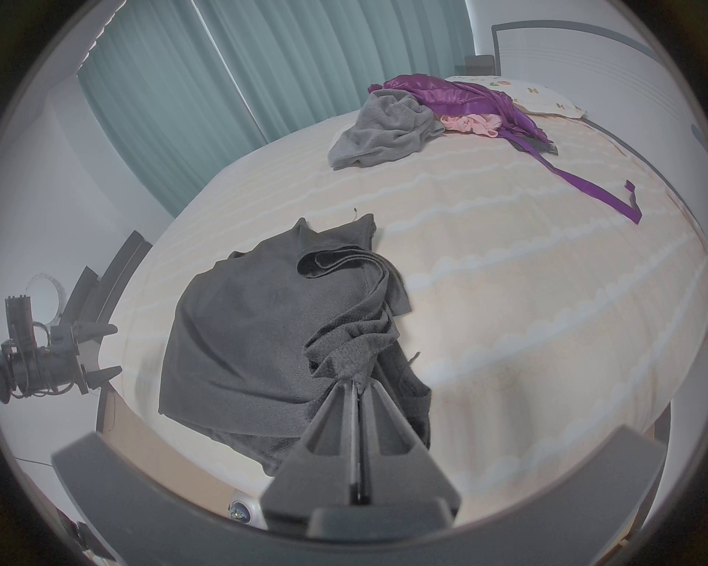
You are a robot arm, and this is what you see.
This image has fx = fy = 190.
the surface at (204,183) camera distance	59.0 inches
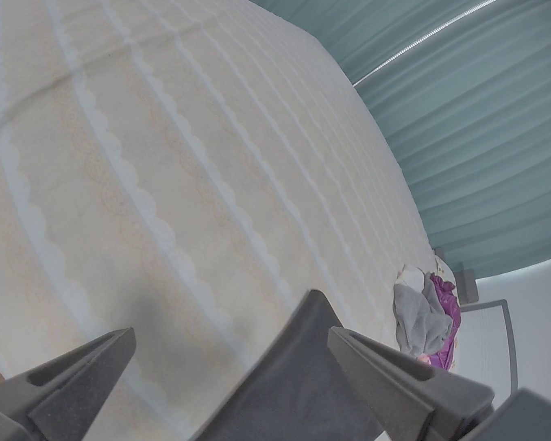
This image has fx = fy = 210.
the surface at (405,197) camera distance	36.3 inches
